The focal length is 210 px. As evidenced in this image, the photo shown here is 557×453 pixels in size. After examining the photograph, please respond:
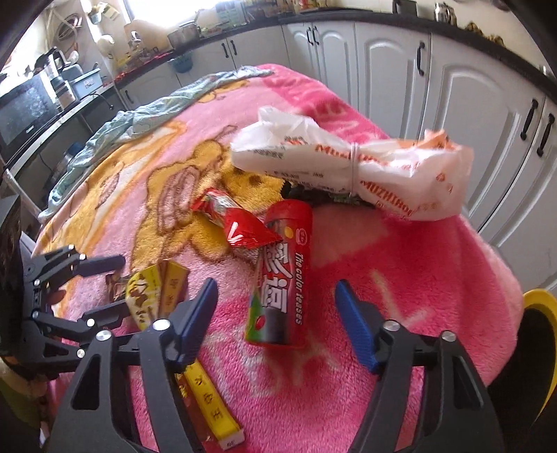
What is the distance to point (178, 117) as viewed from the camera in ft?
1.219

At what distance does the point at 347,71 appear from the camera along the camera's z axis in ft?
2.654

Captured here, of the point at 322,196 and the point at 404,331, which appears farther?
the point at 322,196

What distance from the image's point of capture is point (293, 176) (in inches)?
5.91

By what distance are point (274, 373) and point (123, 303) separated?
0.124 meters

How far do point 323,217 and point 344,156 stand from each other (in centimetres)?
5.1

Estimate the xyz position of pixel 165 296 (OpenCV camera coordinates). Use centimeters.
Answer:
(-7.0, 4.3, 11.7)

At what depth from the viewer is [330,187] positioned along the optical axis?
0.147 metres

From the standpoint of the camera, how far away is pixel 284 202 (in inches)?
5.60

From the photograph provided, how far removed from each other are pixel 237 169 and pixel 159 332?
0.574 ft

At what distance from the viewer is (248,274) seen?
14.7 centimetres

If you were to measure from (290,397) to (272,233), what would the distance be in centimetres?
9.9

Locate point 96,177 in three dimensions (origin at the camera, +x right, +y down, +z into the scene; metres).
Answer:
(-0.379, -0.107, 0.319)

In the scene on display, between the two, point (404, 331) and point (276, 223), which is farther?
point (276, 223)

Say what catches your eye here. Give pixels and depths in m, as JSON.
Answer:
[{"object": "red candy tube", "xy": [284, 279], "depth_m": 0.110}]

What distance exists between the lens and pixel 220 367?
112 millimetres

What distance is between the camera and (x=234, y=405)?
3.79 inches

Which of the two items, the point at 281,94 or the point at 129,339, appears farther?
the point at 281,94
